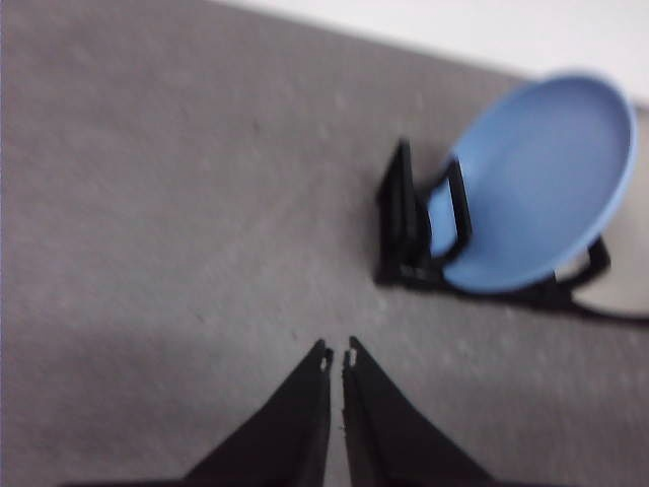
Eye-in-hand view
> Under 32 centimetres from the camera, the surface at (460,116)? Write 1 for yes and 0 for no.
0
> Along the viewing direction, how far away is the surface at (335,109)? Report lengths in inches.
22.3 inches
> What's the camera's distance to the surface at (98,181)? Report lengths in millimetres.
415 millimetres
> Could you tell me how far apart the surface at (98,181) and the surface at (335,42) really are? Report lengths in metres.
0.405 metres
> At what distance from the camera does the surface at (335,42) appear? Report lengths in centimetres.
66.9 centimetres
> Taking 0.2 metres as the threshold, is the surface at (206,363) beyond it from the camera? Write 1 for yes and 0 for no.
1
